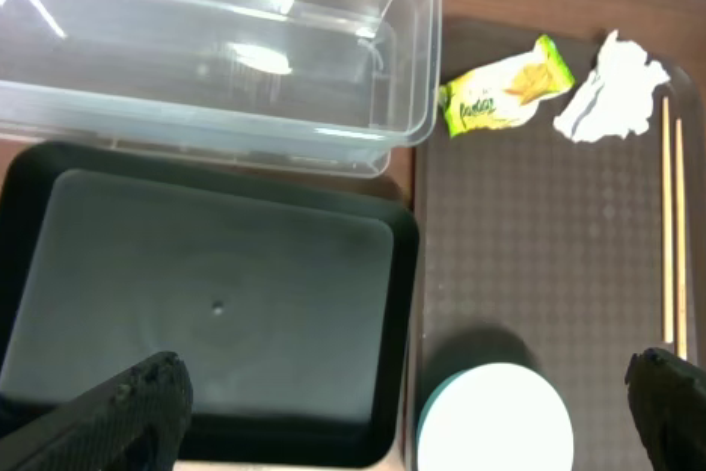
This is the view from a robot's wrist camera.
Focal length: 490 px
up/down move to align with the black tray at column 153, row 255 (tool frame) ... 115 mm down
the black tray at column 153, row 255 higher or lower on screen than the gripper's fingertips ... higher
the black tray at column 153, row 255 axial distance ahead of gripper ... 224 mm
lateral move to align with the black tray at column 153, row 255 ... 181 mm to the left
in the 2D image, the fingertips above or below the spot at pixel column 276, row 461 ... above
